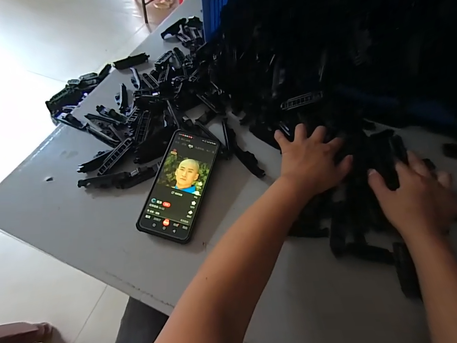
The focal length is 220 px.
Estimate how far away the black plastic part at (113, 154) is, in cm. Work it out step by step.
Edge pixels: (132, 138), (97, 174)
True size ≈ 8.4 cm
Apparent size = √((132 - 97)² + (174 - 138)²) = 50 px
Depth = focal length × true size / apparent size = 220 × 8.4 / 50 = 37.0 cm
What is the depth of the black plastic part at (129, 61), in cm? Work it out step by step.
Edge pixels: (114, 67), (149, 55)
True size ≈ 8.5 cm
Apparent size = √((149 - 114)² + (67 - 55)²) = 37 px
Depth = focal length × true size / apparent size = 220 × 8.5 / 37 = 50.5 cm
